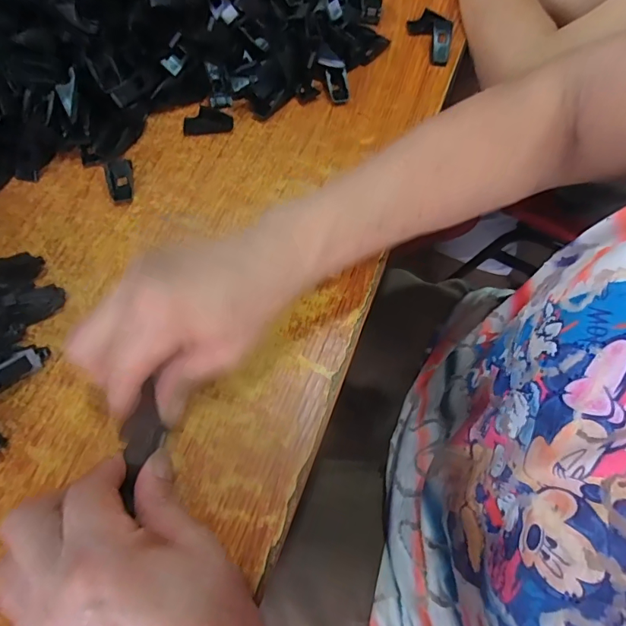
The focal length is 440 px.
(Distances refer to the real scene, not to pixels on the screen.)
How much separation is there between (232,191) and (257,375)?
0.508 feet

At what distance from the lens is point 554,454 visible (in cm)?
19.5

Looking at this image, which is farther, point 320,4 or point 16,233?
point 320,4

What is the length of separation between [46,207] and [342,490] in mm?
354

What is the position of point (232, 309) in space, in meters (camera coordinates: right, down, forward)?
(-0.041, -0.002, 0.224)

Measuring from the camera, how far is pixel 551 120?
10.10 inches

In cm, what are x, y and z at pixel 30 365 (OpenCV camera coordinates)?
(-17.5, 3.2, 27.2)

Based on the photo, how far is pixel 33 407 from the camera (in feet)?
0.892

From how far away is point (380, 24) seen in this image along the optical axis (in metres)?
0.443

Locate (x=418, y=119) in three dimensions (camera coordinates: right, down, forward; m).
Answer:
(0.095, -0.174, 0.394)

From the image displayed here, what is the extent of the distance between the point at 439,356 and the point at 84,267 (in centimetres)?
33.0

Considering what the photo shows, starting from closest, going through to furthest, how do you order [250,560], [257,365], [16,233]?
[250,560]
[257,365]
[16,233]

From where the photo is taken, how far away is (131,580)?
0.173 metres

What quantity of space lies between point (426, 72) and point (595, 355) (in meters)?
0.329

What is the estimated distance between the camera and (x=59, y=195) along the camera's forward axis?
34.4 centimetres

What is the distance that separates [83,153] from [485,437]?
366mm

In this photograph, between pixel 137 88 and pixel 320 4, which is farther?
pixel 320 4

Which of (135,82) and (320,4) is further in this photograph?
(320,4)

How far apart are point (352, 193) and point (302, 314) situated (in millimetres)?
89

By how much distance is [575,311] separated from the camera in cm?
20.7

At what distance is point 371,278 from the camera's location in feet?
1.044

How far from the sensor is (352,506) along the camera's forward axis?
0.403 meters

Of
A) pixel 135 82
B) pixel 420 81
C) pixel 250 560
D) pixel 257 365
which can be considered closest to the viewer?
pixel 250 560
